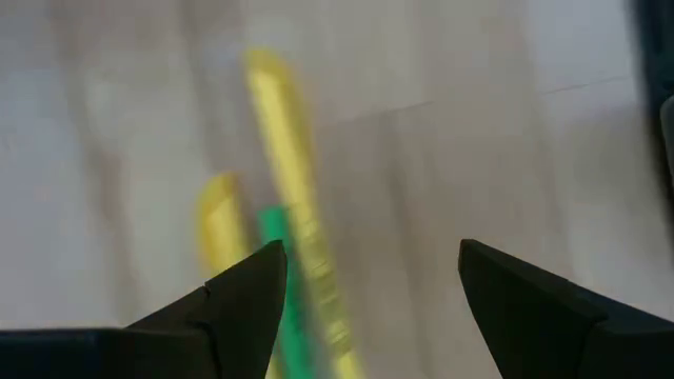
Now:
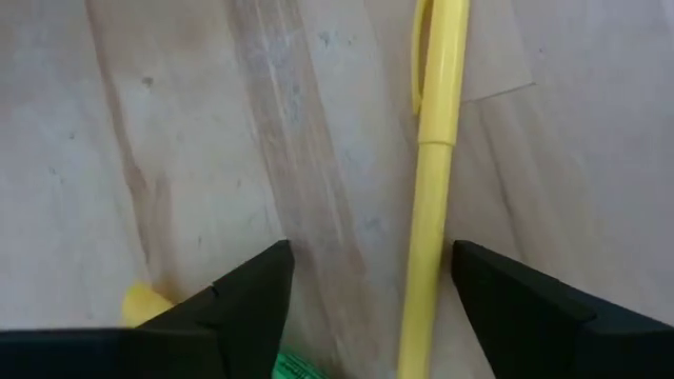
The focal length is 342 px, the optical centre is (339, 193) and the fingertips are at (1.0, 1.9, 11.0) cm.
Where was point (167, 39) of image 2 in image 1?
[125, 38]
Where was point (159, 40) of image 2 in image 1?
[118, 38]
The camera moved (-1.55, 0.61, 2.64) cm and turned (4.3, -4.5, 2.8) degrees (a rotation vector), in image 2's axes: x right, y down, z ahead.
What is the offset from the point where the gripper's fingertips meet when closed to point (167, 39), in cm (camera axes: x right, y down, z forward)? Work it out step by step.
In image 1: (125, 38)
Lens distortion: small
With the camera's turn undone = (125, 38) rotated by (-4.3, 4.5, -2.8) degrees = (160, 83)
Disparity in y = 83 - 39 = 44 px
Pixels from centre = 83 - 193 = -110 px
Depth = (focal length * move down - pixels from centre * move ahead) / disparity = (342 * 0.61 - (-110) * 2.64) / 44 = (208.62 - (-290.4)) / 44 = 499.02 / 44 = 11.3 cm
Right of the camera = (x - centre x) * depth / focal length = (167 - 339) * 11.3 / 342 = -5.7 cm
Down from the camera = (y - centre y) * depth / focal length = (39 - 193) * 11.3 / 342 = -5.1 cm
Offset = (right, down, depth) - fingertips = (-5.7, -5.1, 11.3) - (1.0, 1.9, 11.0) = (-6.7, -7.0, 0.3) cm
Between the fingers? no
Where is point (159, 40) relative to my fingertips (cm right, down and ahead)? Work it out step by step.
In image 1: (118, 38)
Lens distortion: small
With the camera's turn undone = (118, 38) rotated by (-4.3, 4.5, -2.8) degrees = (154, 84)
Disparity in y = 84 - 40 = 44 px
Pixels from centre = 84 - 193 = -109 px
Depth = (focal length * move down - pixels from centre * move ahead) / disparity = (342 * 0.61 - (-109) * 2.64) / 44 = (208.62 - (-287.76)) / 44 = 496.38 / 44 = 11.3 cm
Right of the camera = (x - centre x) * depth / focal length = (159 - 339) * 11.3 / 342 = -5.9 cm
Down from the camera = (y - centre y) * depth / focal length = (40 - 193) * 11.3 / 342 = -5.1 cm
Offset = (right, down, depth) - fingertips = (-5.9, -5.1, 11.3) - (1.0, 1.9, 11.0) = (-6.9, -7.0, 0.3) cm
Between the fingers? no
